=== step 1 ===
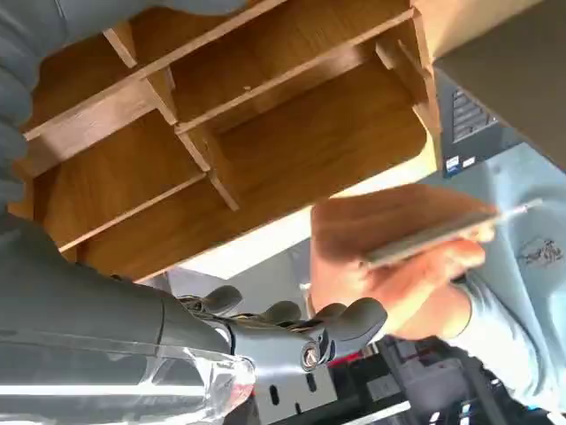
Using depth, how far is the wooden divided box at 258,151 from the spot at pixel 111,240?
9 centimetres
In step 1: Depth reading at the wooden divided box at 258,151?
20 centimetres
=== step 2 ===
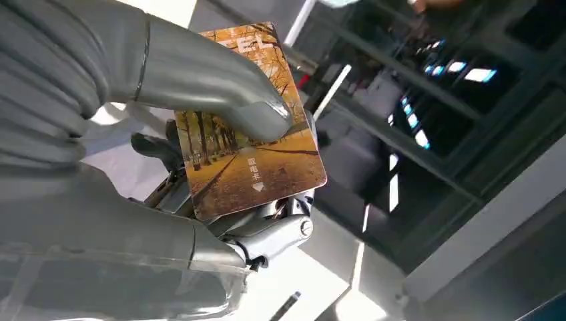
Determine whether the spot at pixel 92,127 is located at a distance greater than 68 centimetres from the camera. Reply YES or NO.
YES
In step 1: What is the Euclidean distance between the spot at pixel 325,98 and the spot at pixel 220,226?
8 centimetres
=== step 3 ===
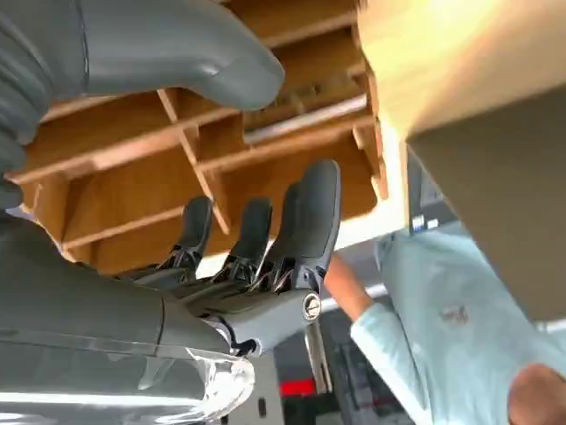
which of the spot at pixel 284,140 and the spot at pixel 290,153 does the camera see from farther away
the spot at pixel 290,153
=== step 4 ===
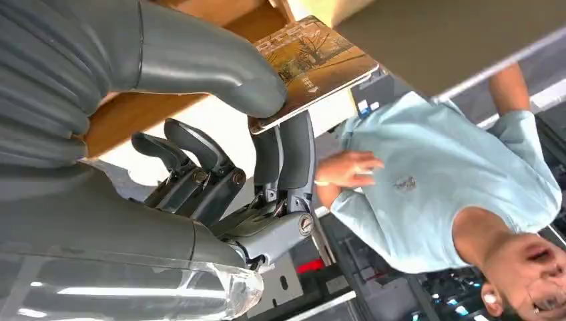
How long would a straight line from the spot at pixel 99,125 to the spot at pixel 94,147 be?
2 centimetres
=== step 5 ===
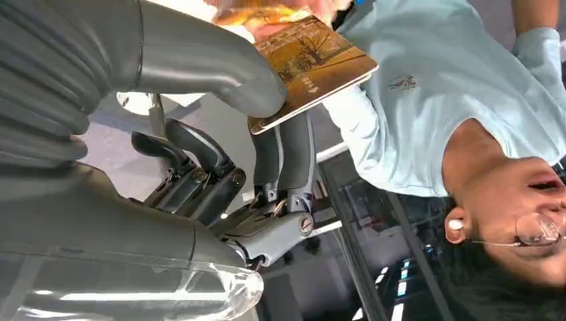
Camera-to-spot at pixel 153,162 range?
232 centimetres
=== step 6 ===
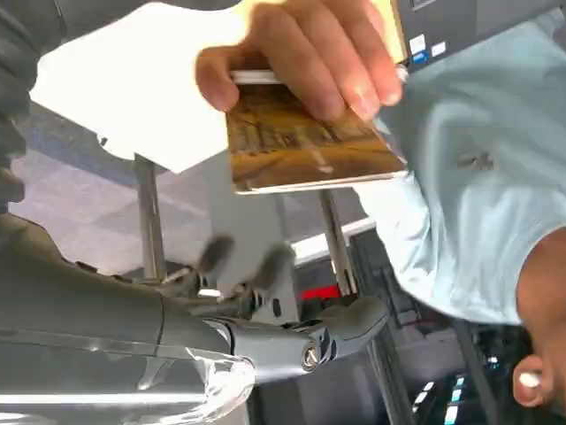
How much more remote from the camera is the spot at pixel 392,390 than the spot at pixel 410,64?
240 centimetres
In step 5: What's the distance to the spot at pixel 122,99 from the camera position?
154 centimetres
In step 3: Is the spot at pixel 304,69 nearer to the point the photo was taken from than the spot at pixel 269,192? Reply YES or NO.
YES
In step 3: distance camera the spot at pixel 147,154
26 centimetres
